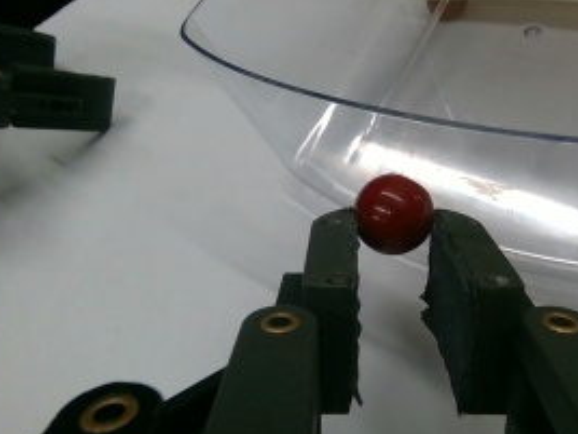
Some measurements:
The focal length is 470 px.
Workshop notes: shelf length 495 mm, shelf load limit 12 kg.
Work out how far pixel (108,348) is from the small red ball at (391,214). Give it in cm.
=> around 10.8 cm
Let me know the depth of pixel (287,327). Give it in cm.
=> around 6.7 cm
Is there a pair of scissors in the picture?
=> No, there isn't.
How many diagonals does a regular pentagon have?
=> A regular pentagon has five diagonals.
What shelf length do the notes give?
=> 495 mm
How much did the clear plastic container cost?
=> Can't tell from the photo.
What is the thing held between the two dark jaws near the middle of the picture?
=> A shiny red ball.
